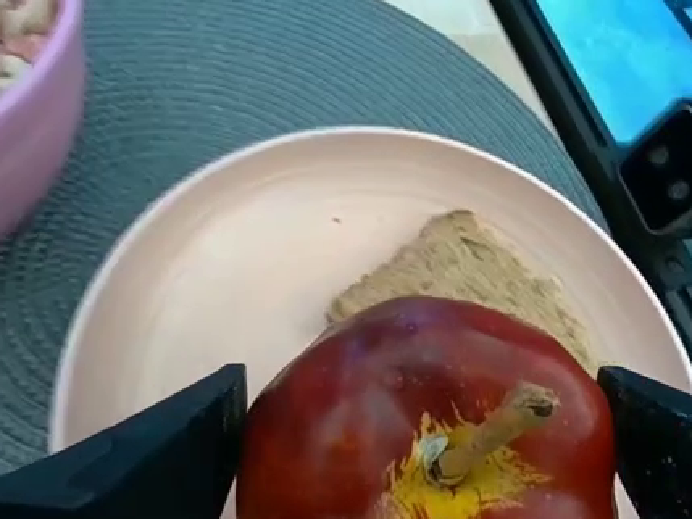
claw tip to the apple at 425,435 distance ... 2.7 centimeters.
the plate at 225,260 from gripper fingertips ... 9.7 centimeters.
